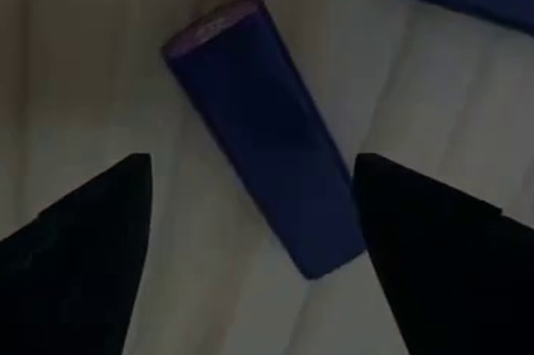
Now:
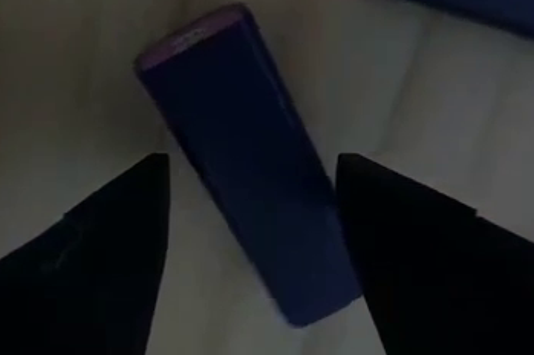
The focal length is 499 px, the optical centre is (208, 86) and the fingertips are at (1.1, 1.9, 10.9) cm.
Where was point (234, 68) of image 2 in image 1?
[253, 54]
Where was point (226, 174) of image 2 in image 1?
[246, 143]
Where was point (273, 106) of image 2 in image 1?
[286, 88]
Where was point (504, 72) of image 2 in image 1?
[481, 56]
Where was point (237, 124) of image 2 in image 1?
[256, 103]
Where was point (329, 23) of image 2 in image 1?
[329, 13]
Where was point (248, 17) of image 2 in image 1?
[262, 9]
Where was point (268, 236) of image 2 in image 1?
[282, 195]
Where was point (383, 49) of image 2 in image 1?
[376, 36]
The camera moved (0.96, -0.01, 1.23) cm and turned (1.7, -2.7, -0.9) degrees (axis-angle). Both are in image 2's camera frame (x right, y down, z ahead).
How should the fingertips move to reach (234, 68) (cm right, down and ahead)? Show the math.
Same point in image 1: (253, 54)
Lens distortion: small
Corrected for the turn = (253, 54) rotated by (-1.7, 2.7, 0.9) degrees = (277, 70)
Shift in x = 277 - 234 = 43 px
Pixels from centre = 277 - 208 = 69 px
Depth = (focal length * move right - pixels from centre * move ahead) / shift = (499 * 0.96 - 69 * 1.23) / 43 = (479.04 - 84.87) / 43 = 394.17 / 43 = 9.2 cm
Right of the camera = (x - centre x) * depth / focal length = (234 - 208) * 9.2 / 499 = 0.5 cm
Down from the camera = (y - centre y) * depth / focal length = (68 - 86) * 9.2 / 499 = -0.3 cm
From the fingertips = (right, down, depth) - fingertips = (0.5, -0.3, 9.2) - (1.1, 1.9, 10.9) = (-0.6, -2.2, -1.7) cm
Would closing now pinch that exact spot? no
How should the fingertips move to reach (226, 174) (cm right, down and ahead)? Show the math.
Same point in image 1: (246, 143)
Lens distortion: small
Corrected for the turn = (246, 143) rotated by (-1.7, 2.7, 0.9) degrees = (269, 159)
Shift in x = 269 - 226 = 43 px
Pixels from centre = 269 - 208 = 61 px
Depth = (focal length * move right - pixels from centre * move ahead) / shift = (499 * 0.96 - 61 * 1.23) / 43 = (479.04 - 75.03) / 43 = 404.01 / 43 = 9.4 cm
Right of the camera = (x - centre x) * depth / focal length = (226 - 208) * 9.4 / 499 = 0.3 cm
Down from the camera = (y - centre y) * depth / focal length = (174 - 86) * 9.4 / 499 = 1.7 cm
From the fingertips = (right, down, depth) - fingertips = (0.3, 1.7, 9.4) - (1.1, 1.9, 10.9) = (-0.8, -0.2, -1.5) cm
Would closing now pinch that exact spot? yes
